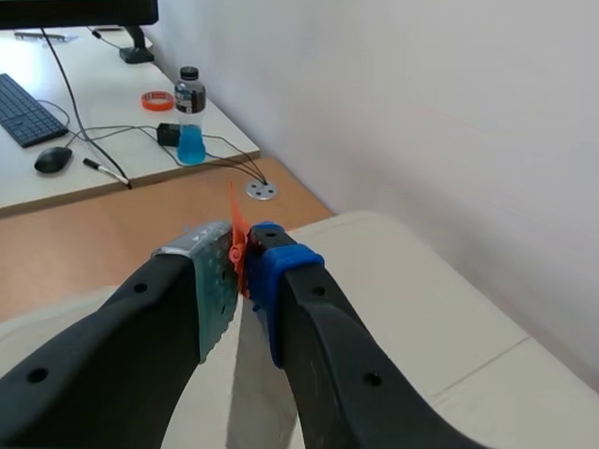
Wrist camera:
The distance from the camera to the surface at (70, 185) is 93.3 cm.
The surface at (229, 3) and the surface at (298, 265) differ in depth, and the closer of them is the surface at (298, 265).
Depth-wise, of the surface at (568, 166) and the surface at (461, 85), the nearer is the surface at (568, 166).
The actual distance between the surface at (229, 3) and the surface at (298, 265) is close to 116.6 cm.
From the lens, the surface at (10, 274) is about 75.1 cm away.
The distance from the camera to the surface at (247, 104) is 117.7 cm.
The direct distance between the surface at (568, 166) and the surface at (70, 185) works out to 90.6 cm.
